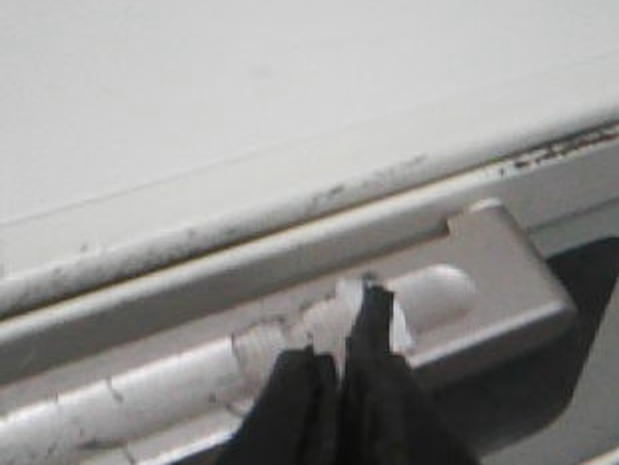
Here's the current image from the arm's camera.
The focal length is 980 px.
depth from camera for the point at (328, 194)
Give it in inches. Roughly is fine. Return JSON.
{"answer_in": 7}
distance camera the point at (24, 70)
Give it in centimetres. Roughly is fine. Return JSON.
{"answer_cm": 20}
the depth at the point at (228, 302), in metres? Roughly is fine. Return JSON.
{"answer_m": 0.18}
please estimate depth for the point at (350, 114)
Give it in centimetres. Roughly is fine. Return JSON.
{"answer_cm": 19}
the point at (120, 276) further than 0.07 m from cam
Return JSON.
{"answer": true}
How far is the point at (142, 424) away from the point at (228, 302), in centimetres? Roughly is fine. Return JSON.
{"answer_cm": 3}
